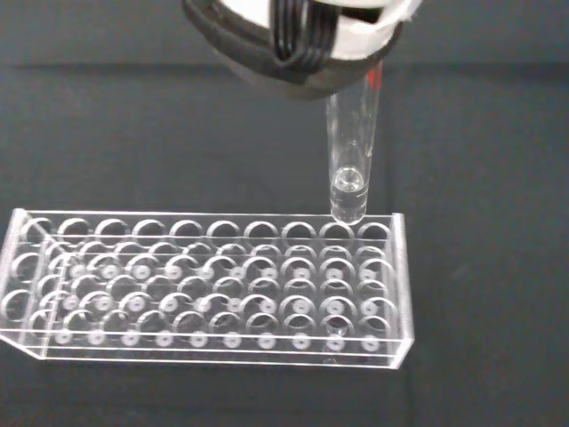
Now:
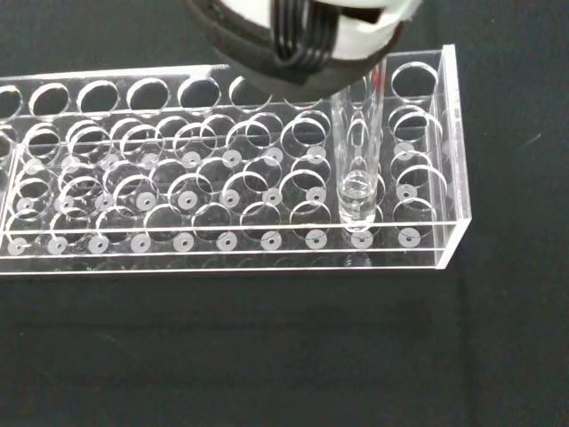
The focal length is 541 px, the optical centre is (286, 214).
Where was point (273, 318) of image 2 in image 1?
[266, 403]
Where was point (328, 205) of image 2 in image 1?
[311, 316]
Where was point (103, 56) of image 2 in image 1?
[138, 185]
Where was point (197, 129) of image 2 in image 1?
[212, 249]
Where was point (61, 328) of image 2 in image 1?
[97, 406]
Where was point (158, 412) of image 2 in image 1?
out of view
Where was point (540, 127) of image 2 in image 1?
[466, 263]
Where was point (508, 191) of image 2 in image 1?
[443, 310]
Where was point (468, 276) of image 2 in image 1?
[413, 374]
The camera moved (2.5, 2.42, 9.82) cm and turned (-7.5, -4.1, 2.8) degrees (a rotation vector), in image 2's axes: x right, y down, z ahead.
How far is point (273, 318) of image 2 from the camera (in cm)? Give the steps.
Match in image 1: (266, 403)
Lens distortion: small
With the camera's turn undone = (266, 403) rotated by (7.5, 4.1, -2.8) degrees = (312, 326)
Disparity in x = 312 - 273 = 39 px
Pixels from centre = 312 - 286 = 26 px
Depth = (focal length * move right - pixels from centre * move ahead) / disparity = (541 * 2.5 - 26 * 9.82) / 39 = (1352.5 - 255.32) / 39 = 1097.18 / 39 = 28.1 cm
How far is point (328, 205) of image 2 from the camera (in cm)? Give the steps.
Match in image 1: (311, 316)
Lens distortion: small
With the camera's turn undone = (311, 316) rotated by (7.5, 4.1, -2.8) degrees = (353, 242)
Disparity in y = 242 - 205 = 37 px
Pixels from centre = 242 - 214 = 28 px
Depth = (focal length * move down - pixels from centre * move ahead) / disparity = (541 * 2.42 - 28 * 9.82) / 37 = (1309.22 - 274.96) / 37 = 1034.26 / 37 = 28.0 cm
